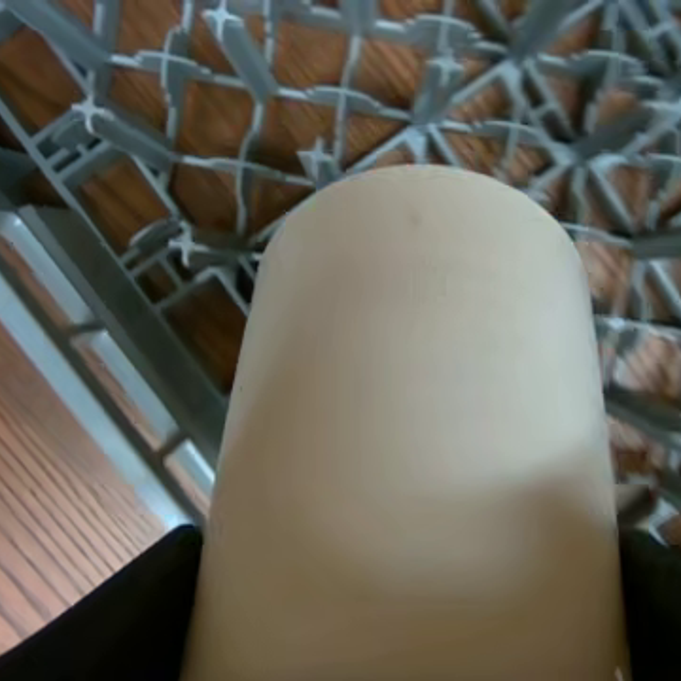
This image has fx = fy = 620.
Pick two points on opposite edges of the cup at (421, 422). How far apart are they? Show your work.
Real size ≈ 5.7 cm
Opposite edges: (226, 422), (604, 422)
Size in the image = 604 − 226 = 378 px
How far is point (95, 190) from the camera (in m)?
0.27
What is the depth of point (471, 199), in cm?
9.9
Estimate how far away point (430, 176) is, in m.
0.10
